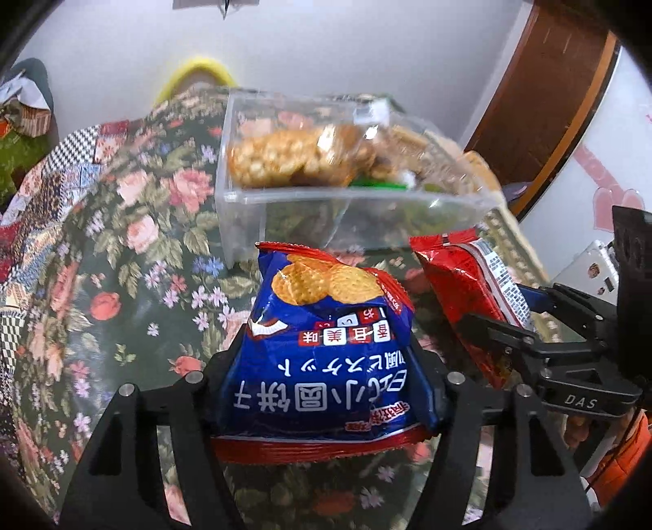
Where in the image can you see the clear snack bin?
(245, 228)

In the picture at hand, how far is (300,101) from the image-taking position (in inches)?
8.79

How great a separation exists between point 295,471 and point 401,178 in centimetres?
22.0

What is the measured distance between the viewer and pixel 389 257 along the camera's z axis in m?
0.216

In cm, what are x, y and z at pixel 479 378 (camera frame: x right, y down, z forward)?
(11.9, 9.0, 15.5)

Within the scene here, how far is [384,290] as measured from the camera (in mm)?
98

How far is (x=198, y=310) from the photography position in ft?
0.529

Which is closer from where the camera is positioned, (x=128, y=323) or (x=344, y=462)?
(x=344, y=462)

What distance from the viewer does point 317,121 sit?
0.827 ft

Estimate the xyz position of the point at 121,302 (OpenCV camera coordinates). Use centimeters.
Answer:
(-15.9, 3.0, 14.4)

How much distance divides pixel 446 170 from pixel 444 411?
223mm

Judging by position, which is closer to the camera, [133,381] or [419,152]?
[133,381]

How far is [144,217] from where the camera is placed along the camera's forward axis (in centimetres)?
18.0

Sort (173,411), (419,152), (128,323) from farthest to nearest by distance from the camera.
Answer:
(419,152), (128,323), (173,411)

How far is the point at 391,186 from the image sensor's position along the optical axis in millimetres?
187

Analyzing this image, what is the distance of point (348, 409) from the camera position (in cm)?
7.2

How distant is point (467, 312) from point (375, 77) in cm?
159.0

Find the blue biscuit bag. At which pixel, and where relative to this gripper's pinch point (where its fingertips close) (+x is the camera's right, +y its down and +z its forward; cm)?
[326, 367], offset (0.0, -0.1, -5.4)

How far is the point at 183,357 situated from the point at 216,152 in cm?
22.1
